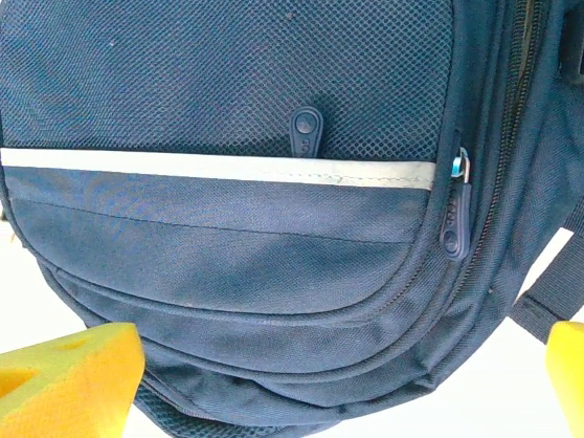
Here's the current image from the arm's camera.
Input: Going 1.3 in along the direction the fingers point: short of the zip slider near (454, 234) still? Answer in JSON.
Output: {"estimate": true}
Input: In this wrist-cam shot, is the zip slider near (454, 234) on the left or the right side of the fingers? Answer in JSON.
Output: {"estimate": "right"}
